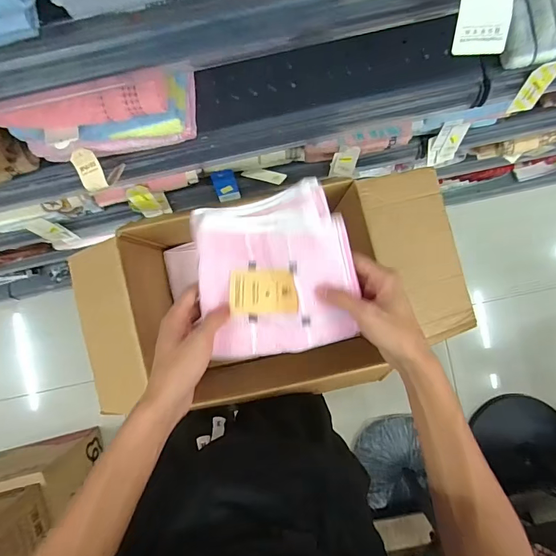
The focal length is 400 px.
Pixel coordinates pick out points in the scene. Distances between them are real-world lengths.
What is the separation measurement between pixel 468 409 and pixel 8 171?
1.50 metres

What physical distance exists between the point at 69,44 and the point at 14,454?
1.34m

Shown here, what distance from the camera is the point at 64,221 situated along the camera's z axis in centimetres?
72.9

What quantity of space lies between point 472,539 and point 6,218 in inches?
29.90

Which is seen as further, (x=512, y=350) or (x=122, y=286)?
(x=512, y=350)

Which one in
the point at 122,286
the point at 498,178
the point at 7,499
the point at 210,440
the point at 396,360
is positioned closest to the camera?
the point at 396,360

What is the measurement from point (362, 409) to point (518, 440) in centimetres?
50.8

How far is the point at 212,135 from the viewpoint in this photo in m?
0.53

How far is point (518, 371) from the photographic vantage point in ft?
4.81

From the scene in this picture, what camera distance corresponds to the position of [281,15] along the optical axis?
286mm

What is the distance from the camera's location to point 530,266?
1710mm

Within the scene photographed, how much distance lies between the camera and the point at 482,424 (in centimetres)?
138.5

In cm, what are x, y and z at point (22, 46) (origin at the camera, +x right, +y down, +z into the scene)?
(-17.8, -16.1, 27.7)

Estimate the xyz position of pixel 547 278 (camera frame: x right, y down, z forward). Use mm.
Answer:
(1119, 4, 1648)

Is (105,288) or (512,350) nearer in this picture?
(105,288)

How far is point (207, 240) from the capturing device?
428mm

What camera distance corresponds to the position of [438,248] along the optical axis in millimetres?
666

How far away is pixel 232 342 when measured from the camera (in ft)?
1.47

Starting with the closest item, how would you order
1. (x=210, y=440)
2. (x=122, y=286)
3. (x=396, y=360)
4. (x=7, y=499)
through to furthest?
(x=396, y=360) < (x=210, y=440) < (x=122, y=286) < (x=7, y=499)

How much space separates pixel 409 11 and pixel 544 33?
305mm

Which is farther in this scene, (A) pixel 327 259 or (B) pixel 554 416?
(B) pixel 554 416

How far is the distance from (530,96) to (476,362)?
122.9 cm

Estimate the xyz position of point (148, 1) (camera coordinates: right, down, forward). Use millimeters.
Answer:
(-87, -185, 267)
